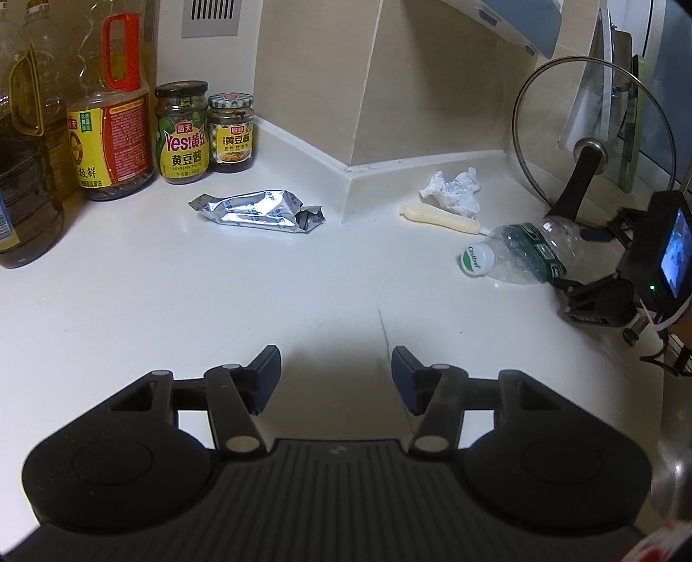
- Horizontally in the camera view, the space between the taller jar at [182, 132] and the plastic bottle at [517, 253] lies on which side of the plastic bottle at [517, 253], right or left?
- Left.
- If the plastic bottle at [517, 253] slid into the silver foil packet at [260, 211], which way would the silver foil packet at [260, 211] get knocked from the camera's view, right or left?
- Left.
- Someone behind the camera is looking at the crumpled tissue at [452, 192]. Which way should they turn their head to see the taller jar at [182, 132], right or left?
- Left.
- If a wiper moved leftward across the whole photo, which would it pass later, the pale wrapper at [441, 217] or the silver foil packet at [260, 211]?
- The silver foil packet.
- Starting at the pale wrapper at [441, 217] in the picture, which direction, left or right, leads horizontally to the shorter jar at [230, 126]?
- Left.
